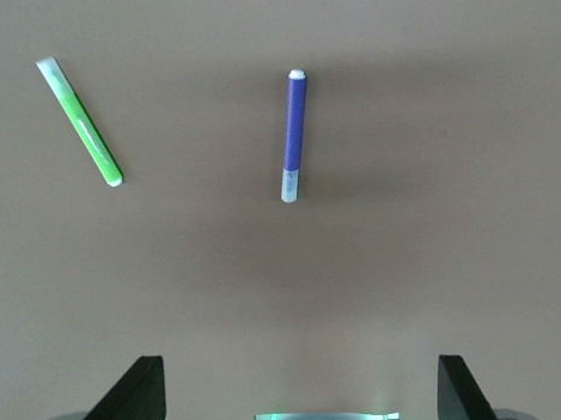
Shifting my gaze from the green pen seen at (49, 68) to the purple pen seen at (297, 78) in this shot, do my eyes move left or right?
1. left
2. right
2
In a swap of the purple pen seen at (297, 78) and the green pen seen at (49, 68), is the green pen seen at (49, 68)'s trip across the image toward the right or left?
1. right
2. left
1
